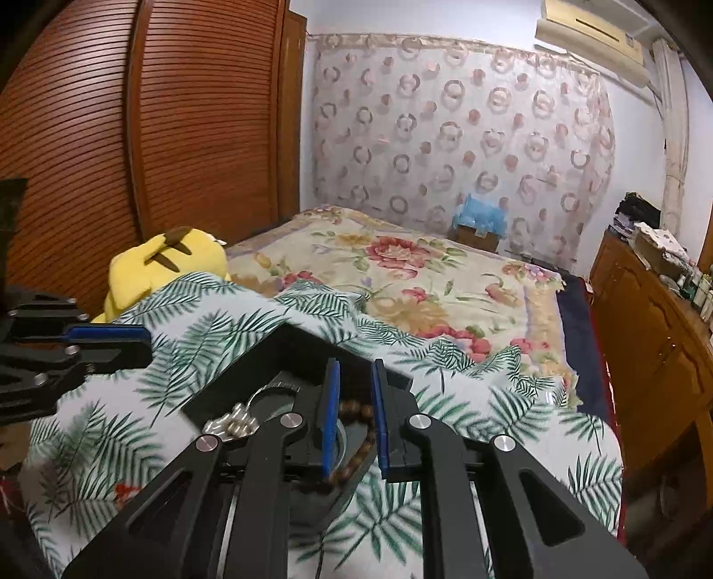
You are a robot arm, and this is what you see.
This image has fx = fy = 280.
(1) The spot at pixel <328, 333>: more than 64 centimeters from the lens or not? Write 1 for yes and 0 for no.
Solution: 0
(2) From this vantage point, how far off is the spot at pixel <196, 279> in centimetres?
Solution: Somewhere near 40.2 centimeters.
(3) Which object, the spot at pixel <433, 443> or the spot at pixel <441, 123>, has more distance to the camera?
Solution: The spot at pixel <441, 123> lies farther out.
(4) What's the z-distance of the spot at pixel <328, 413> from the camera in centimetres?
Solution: Maybe 8.3 centimeters.
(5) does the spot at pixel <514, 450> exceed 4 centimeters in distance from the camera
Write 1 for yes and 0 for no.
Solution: 1
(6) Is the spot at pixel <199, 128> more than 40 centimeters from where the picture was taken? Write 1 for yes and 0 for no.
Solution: 1
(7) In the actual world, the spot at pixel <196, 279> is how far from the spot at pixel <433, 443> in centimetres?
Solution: About 44.6 centimeters apart.
